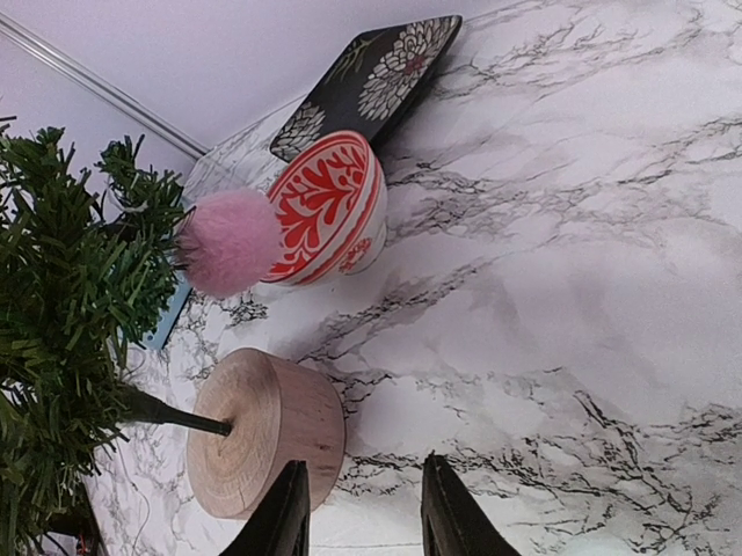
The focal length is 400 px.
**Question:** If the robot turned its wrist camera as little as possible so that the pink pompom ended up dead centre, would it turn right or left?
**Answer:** Left.

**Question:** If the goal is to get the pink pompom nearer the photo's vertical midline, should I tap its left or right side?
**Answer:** Left.

